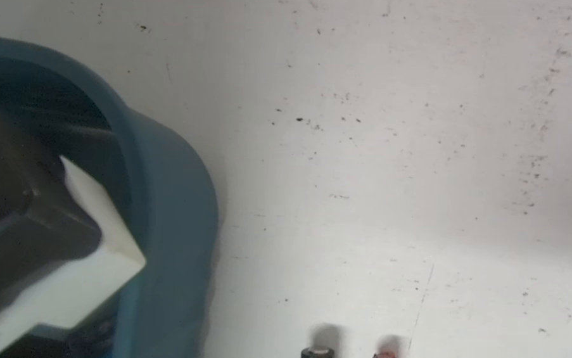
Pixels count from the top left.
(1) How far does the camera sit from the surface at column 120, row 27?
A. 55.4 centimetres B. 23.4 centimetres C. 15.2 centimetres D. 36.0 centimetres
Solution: B.
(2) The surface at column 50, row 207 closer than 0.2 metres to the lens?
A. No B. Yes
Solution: B.
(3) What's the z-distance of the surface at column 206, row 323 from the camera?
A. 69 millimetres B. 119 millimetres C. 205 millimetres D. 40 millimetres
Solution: C.
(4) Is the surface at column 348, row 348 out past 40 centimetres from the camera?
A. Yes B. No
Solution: B.
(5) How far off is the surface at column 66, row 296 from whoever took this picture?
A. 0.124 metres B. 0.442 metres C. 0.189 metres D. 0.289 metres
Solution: A.
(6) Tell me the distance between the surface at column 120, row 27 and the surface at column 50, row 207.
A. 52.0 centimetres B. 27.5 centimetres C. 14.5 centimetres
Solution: C.
